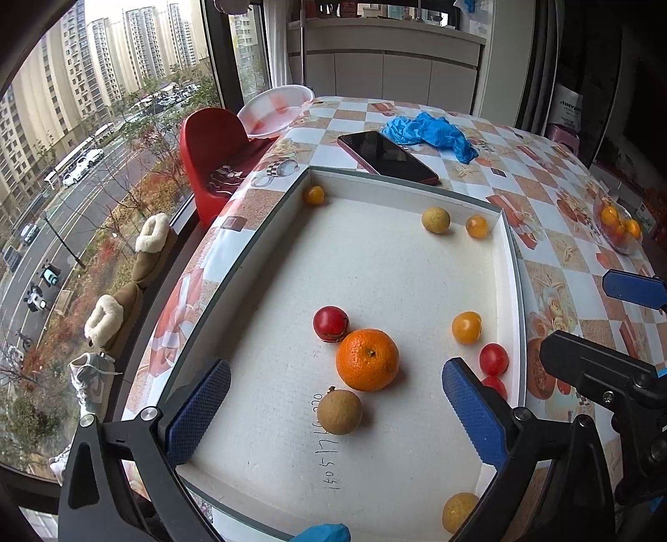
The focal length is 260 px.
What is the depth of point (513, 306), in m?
0.158
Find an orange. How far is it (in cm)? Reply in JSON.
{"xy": [367, 356], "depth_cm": 13.4}
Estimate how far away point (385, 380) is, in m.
0.134
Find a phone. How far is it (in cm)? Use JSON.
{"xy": [371, 149], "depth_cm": 32.4}
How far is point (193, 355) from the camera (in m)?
0.145
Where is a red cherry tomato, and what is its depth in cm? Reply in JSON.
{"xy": [494, 360], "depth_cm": 14.3}
